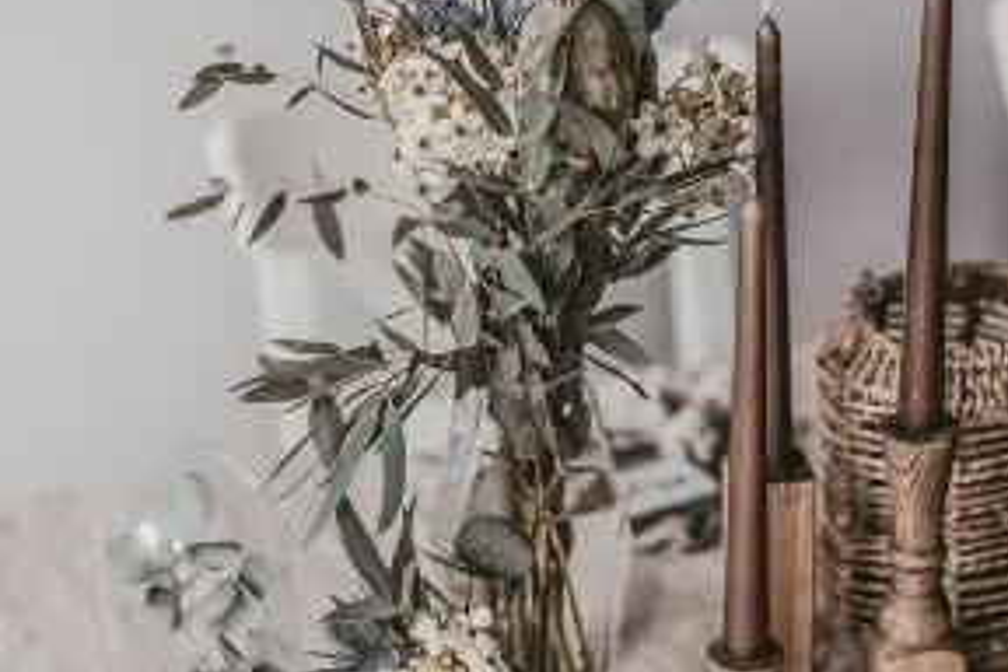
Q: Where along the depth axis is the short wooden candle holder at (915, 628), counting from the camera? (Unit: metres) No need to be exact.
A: Approximately 1.70 m.
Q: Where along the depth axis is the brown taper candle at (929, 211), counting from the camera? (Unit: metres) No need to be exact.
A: Approximately 1.65 m.
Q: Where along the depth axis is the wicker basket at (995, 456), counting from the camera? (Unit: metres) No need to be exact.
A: Approximately 1.76 m.
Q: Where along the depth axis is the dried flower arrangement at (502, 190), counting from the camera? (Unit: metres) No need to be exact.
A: Approximately 1.59 m.
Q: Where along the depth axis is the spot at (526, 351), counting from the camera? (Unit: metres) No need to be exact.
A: Approximately 1.63 m.
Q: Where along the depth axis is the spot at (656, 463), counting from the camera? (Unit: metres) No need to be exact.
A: Approximately 2.04 m.
